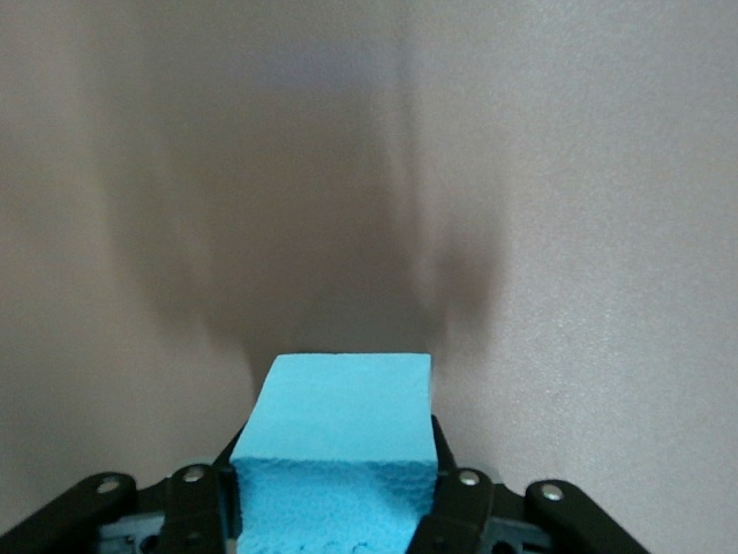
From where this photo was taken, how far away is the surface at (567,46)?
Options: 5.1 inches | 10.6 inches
5.1 inches
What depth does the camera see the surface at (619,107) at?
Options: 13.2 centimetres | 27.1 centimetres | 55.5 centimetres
13.2 centimetres
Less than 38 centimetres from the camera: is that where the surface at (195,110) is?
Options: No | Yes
Yes
